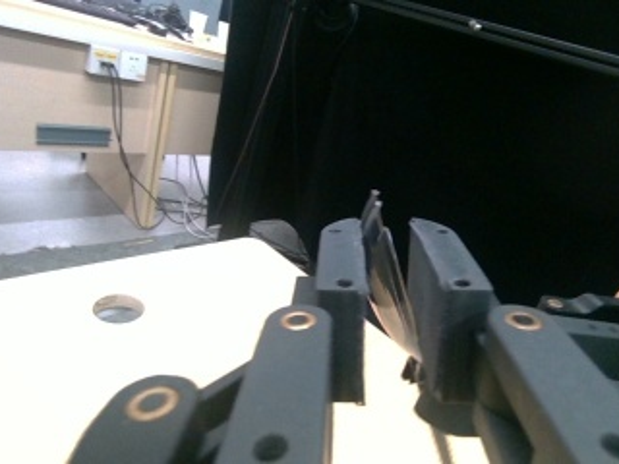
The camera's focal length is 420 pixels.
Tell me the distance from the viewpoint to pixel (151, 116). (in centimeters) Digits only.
151.8
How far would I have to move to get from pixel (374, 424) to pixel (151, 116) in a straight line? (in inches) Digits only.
55.4
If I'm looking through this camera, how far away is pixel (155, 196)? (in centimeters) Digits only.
167.0
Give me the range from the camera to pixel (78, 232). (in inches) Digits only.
62.1
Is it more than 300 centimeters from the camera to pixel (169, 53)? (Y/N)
N
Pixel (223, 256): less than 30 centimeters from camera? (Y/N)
N
